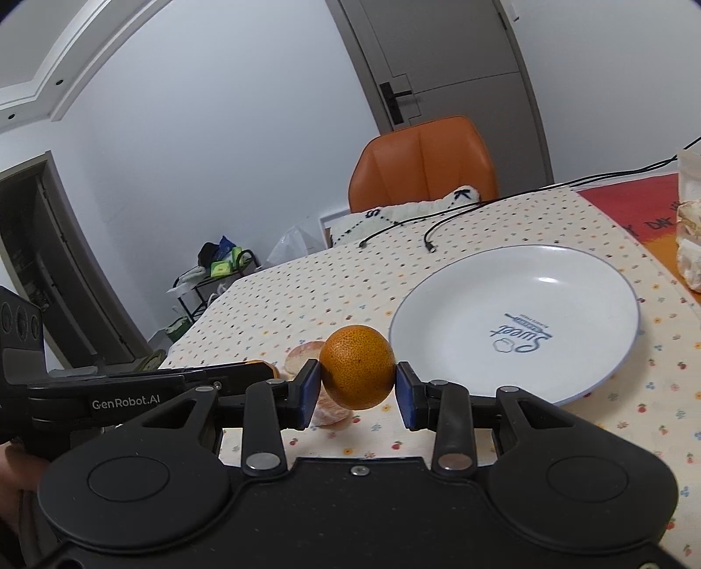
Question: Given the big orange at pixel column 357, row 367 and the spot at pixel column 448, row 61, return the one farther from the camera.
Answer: the spot at pixel column 448, row 61

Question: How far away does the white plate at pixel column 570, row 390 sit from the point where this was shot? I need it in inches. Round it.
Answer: 6 inches

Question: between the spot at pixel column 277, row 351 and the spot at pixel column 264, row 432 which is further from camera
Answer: the spot at pixel column 277, row 351

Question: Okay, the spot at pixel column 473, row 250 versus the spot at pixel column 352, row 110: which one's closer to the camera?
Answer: the spot at pixel column 473, row 250

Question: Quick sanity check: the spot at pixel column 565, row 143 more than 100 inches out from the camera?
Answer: no

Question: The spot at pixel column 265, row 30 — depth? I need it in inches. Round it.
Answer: 52 inches

